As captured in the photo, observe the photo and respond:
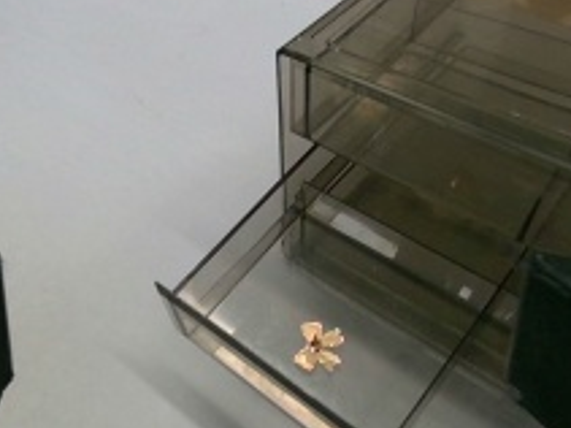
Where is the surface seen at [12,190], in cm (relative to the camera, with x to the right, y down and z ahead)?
(-14.0, -1.2, 28.7)

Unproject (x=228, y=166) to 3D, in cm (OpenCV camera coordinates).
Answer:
(-2.9, -2.4, 29.6)

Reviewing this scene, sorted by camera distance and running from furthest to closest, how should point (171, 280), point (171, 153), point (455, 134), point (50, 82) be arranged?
1. point (50, 82)
2. point (171, 153)
3. point (171, 280)
4. point (455, 134)

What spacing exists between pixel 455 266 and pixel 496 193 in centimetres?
3.4

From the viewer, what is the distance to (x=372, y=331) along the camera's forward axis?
0.772 feet

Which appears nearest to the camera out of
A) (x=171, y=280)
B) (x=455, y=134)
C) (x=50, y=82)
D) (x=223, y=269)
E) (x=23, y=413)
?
(x=455, y=134)

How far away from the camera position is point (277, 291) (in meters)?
0.248

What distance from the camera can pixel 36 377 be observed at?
221 mm

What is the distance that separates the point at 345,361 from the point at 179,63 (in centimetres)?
21.1

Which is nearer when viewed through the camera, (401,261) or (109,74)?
(401,261)

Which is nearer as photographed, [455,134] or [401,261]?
[455,134]

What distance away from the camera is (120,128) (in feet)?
1.034

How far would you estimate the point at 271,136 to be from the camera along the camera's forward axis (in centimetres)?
30.9

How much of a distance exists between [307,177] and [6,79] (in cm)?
23.7

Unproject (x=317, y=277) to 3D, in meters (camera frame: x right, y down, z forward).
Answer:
(0.013, 0.027, 0.252)

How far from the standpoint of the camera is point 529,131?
0.154 m

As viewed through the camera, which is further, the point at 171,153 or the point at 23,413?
the point at 171,153

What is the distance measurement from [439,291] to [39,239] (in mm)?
180

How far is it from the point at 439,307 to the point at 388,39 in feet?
0.304

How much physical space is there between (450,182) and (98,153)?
197mm

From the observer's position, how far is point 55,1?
15.98 inches

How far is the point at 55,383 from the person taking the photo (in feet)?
0.722

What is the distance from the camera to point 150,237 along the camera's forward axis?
0.876 ft
